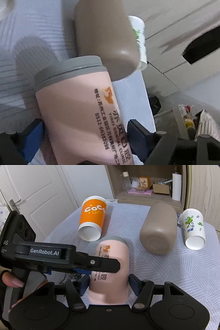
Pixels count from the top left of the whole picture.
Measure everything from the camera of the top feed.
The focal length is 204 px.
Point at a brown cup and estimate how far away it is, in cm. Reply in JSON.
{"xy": [106, 30], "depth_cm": 22.4}
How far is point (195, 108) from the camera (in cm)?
124.9
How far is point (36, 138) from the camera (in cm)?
12.9
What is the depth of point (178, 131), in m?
0.975
